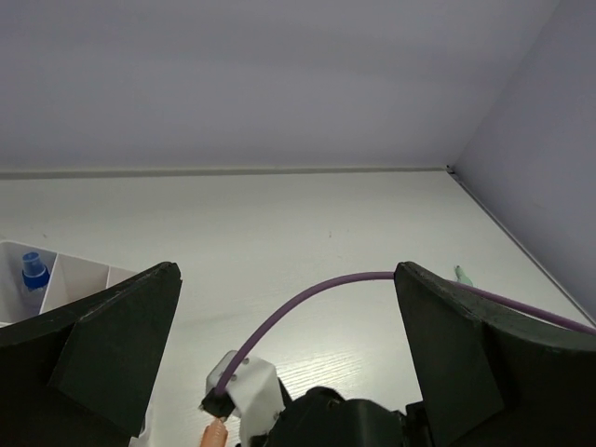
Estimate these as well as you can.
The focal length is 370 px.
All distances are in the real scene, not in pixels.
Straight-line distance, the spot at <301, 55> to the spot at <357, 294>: 43.8cm.
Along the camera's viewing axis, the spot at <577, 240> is 76.3cm out.
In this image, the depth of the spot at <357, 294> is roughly 60.5cm.
